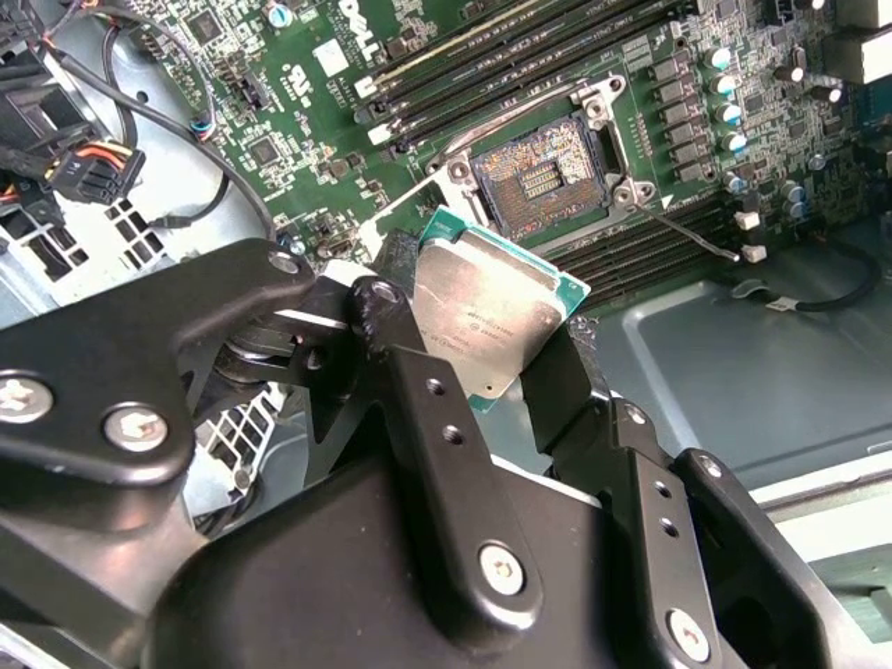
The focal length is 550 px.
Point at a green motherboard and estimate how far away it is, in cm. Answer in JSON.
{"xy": [555, 119], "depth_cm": 26.4}
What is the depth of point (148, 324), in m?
0.08
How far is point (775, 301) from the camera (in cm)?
27.3
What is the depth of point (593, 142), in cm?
27.0
